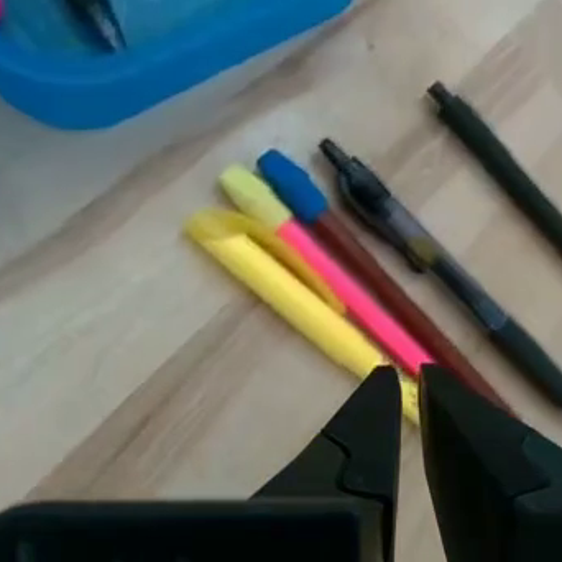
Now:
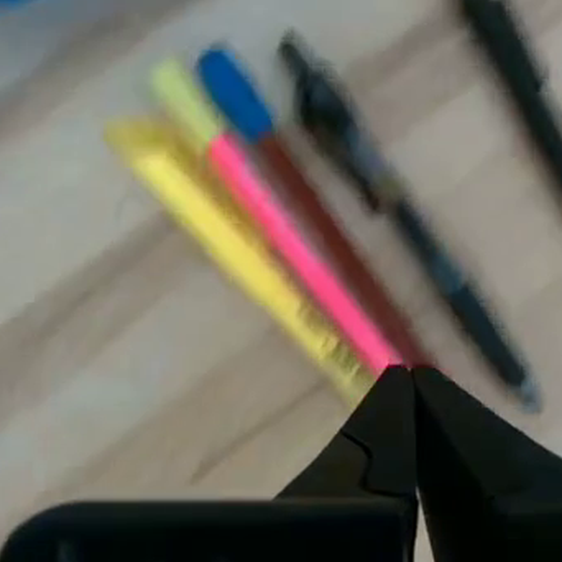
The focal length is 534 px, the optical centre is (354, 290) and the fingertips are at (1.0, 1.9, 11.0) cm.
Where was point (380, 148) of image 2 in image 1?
[412, 218]
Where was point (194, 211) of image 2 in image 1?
[273, 284]
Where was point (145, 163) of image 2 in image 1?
[226, 247]
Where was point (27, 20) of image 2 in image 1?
[105, 144]
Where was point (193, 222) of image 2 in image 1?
[273, 293]
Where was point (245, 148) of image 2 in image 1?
[306, 229]
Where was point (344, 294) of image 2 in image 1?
[409, 342]
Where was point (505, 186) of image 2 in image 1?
[506, 242]
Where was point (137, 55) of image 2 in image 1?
[202, 166]
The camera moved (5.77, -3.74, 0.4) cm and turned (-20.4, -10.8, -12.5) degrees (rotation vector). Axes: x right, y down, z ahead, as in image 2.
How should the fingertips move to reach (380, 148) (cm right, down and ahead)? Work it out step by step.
Match in image 1: (412, 218)
Lens distortion: small
Corrected for the turn = (412, 218) rotated by (20.4, 10.8, 12.5) degrees = (571, 28)
Disparity in x = 571 - 380 = 191 px
Pixels from centre = 571 - 354 = 217 px
Depth = (focal length * move right - pixels from centre * move ahead) / disparity = (534 * 5.77 - 217 * 0.4) / 191 = (3081.18 - 86.8) / 191 = 2994.38 / 191 = 15.7 cm
Right of the camera = (x - centre x) * depth / focal length = (380 - 354) * 15.7 / 534 = 0.8 cm
Down from the camera = (y - centre y) * depth / focal length = (148 - 290) * 15.7 / 534 = -4.2 cm
Offset = (right, down, depth) - fingertips = (0.8, -4.2, 15.7) - (1.0, 1.9, 11.0) = (-0.2, -6.1, 4.7) cm
Would closing now pinch that exact spot? no
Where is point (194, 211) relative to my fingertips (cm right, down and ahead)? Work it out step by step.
Match in image 1: (273, 284)
Lens distortion: small
Corrected for the turn = (273, 284) rotated by (20.4, 10.8, 12.5) degrees = (398, 79)
Disparity in x = 398 - 194 = 204 px
Pixels from centre = 398 - 354 = 44 px
Depth = (focal length * move right - pixels from centre * move ahead) / disparity = (534 * 5.77 - 44 * 0.4) / 204 = (3081.18 - 17.6) / 204 = 3063.58 / 204 = 15.0 cm
Right of the camera = (x - centre x) * depth / focal length = (194 - 354) * 15.0 / 534 = -4.5 cm
Down from the camera = (y - centre y) * depth / focal length = (211 - 290) * 15.0 / 534 = -2.2 cm
Offset = (right, down, depth) - fingertips = (-4.5, -2.2, 15.0) - (1.0, 1.9, 11.0) = (-5.5, -4.1, 4.0) cm
Would closing now pinch that exact spot? no
